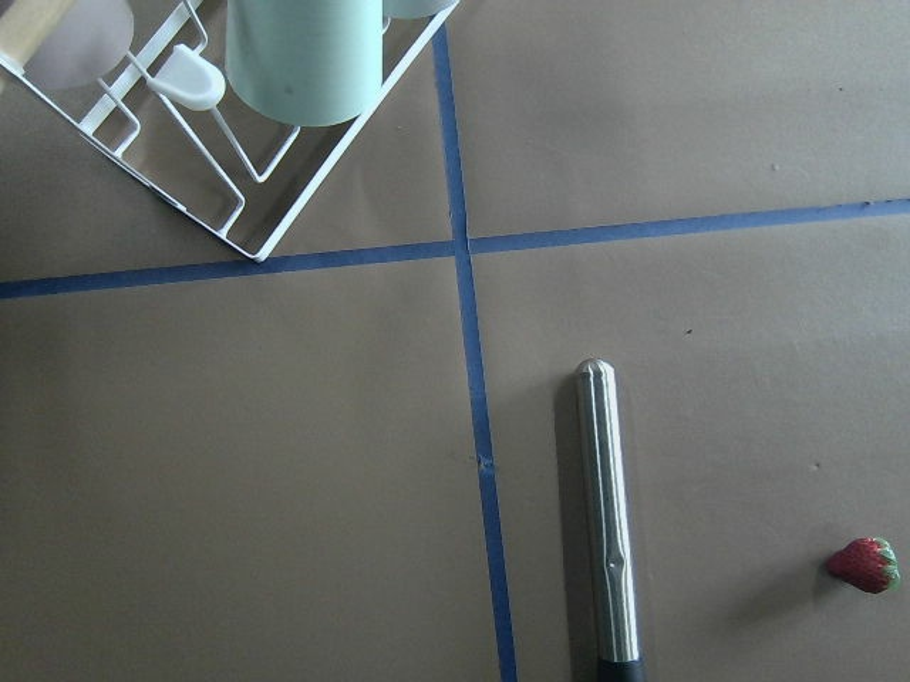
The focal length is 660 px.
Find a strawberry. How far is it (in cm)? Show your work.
Position in the image: (863, 564)
Edge pixels: (833, 576), (894, 557)
Size in the image = sqrt((894 - 833)^2 + (576 - 557)^2) = 64 px
Actual size: about 3.5 cm
Depth = focal length * actual size / size in the image = 660 * 3.5 / 64 = 36.1 cm
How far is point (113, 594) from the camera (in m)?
0.378
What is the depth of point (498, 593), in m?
0.392
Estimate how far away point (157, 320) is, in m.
0.392
